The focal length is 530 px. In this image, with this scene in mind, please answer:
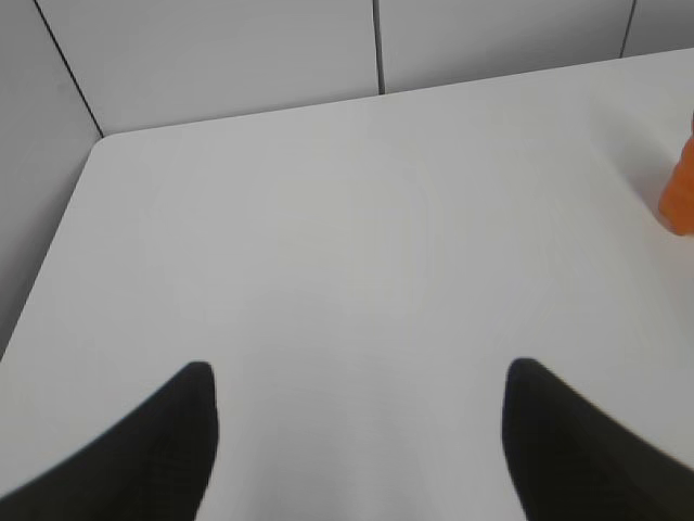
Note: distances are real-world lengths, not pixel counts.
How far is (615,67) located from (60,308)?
27.49 inches

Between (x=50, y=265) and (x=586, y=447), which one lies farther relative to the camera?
(x=50, y=265)

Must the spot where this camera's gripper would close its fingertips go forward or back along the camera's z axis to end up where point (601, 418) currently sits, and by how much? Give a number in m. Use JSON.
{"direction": "back", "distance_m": 0.029}

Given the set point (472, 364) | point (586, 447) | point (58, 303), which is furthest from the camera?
point (58, 303)

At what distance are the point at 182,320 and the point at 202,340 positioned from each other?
1.20 inches

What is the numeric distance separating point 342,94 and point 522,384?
2.230 ft

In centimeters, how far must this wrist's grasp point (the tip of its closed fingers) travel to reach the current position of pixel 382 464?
25.9

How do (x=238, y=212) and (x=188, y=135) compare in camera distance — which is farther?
(x=188, y=135)

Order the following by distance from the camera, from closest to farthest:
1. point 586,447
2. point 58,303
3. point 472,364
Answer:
point 586,447 < point 472,364 < point 58,303

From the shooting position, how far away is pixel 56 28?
0.634 meters

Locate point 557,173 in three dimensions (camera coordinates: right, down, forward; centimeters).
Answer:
(21.7, -7.2, 55.1)

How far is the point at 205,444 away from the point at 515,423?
2.53 inches

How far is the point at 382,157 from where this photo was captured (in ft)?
1.976

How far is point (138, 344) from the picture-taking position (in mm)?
444

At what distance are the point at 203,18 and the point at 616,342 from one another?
57.0 centimetres

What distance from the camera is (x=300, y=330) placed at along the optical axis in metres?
0.438

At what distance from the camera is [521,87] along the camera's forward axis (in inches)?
26.86

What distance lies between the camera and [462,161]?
1.910 ft

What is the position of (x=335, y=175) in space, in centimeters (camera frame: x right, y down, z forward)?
(-1.3, -7.4, 58.7)

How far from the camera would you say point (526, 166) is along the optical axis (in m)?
0.564

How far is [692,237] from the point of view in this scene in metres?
0.468

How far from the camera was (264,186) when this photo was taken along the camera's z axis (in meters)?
0.586

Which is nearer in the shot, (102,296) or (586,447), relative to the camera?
(586,447)

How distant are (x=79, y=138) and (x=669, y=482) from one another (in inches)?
28.97

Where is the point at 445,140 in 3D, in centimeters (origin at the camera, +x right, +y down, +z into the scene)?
(11.3, -11.8, 61.5)

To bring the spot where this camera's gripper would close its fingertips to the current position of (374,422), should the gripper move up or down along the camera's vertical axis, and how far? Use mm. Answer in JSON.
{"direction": "down", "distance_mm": 90}

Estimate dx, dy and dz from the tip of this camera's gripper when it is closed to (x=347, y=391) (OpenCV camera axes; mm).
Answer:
(-2, 74, 274)
